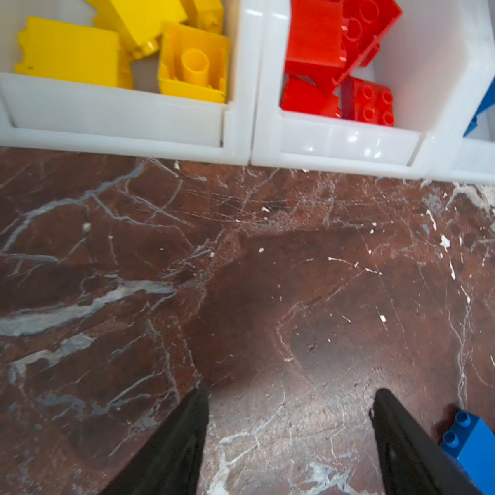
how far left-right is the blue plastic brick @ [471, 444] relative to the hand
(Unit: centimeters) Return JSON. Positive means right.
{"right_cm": 12.0}
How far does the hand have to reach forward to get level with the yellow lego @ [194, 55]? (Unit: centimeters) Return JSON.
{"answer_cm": 10.7}
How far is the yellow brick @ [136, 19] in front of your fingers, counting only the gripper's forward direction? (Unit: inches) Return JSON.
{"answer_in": 4.1}
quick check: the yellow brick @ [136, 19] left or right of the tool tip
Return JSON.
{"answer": "left"}
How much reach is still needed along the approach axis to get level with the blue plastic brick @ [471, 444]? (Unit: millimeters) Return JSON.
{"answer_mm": 45}
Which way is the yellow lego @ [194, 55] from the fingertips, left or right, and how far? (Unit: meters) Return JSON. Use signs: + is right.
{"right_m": -0.049}
